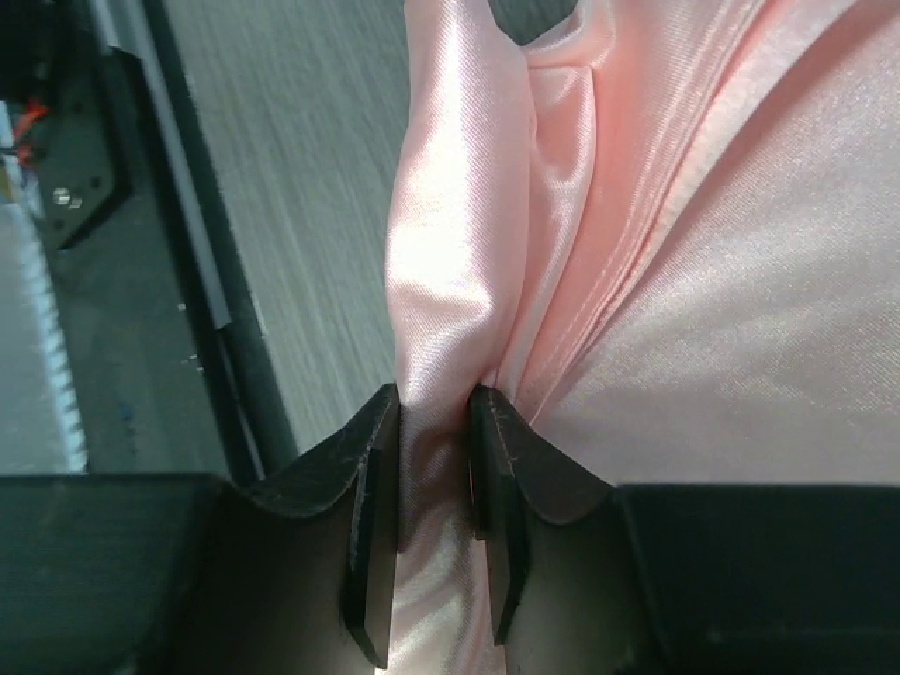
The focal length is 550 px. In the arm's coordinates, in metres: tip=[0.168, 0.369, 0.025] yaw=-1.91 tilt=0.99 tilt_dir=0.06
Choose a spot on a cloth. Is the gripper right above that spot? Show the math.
Cloth: at (644, 232)
Where the gripper would land: (462, 399)
Error right in the image ~ 0.053 m
Error up in the image ~ 0.042 m
Image right, in the arm's axes = (cos(yaw), sin(yaw)) = (cos(-1.91), sin(-1.91)) = (-0.333, -0.943)
Image up, in the arm's axes = (-sin(yaw), cos(yaw)) = (0.943, -0.333)
Move = error right * image right + error up * image up = 0.053 * (-0.333, -0.943) + 0.042 * (0.943, -0.333) = (0.022, -0.064) m
Goal = tip + move = (0.168, 0.369) + (0.022, -0.064) = (0.190, 0.305) m
Length of the move = sqrt(0.022**2 + (-0.064)**2) = 0.068 m
Lined up (within 0.02 m)? 0.068 >= 0.02, so no
